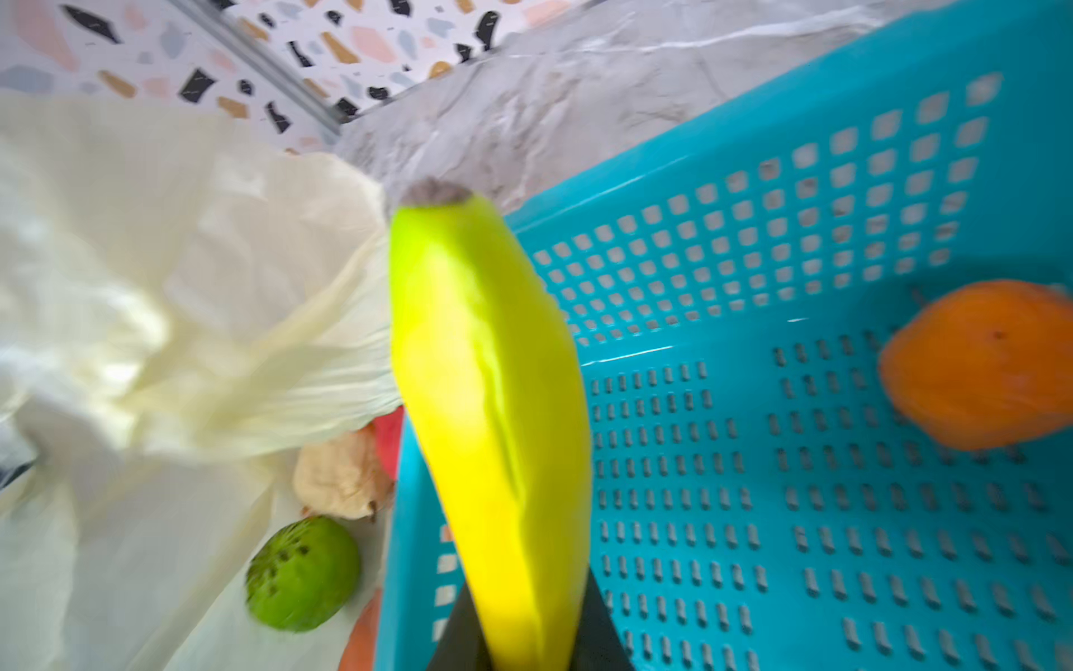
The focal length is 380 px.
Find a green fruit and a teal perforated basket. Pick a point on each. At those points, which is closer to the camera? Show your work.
Green fruit: at (303, 574), depth: about 26.1 cm
Teal perforated basket: at (799, 539), depth: about 16.2 cm
Depths: 16.2 < 26.1
Closer: teal perforated basket
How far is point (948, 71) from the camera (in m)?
0.10
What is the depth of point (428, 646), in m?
0.14
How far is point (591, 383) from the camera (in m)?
0.24
